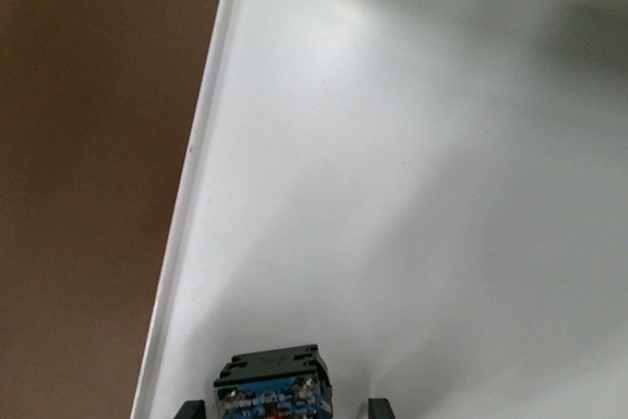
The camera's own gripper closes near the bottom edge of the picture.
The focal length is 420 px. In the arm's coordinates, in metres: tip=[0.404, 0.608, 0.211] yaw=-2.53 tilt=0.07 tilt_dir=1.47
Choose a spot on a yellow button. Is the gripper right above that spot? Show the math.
Yellow button: at (273, 407)
Spot straight below the gripper: (286, 417)
Offset right in the picture ≈ -0.002 m
Offset up in the picture ≈ 0.018 m
Picture right, in the arm's axes = (cos(yaw), sin(yaw)) = (cos(-2.53), sin(-2.53)) = (-0.819, -0.574)
Picture up, in the arm's axes = (-sin(yaw), cos(yaw)) = (0.574, -0.819)
Move = offset right × picture right + offset up × picture up = -0.002 × (-0.819, -0.574) + 0.018 × (0.574, -0.819) = (0.012, -0.014) m
Goal = tip + move = (0.404, 0.608) + (0.012, -0.014) = (0.416, 0.594) m
Distance to move = √(0.012² + (-0.014)²) = 0.018 m
Lined up (within 0.02 m)? 0.018 < 0.02, so yes
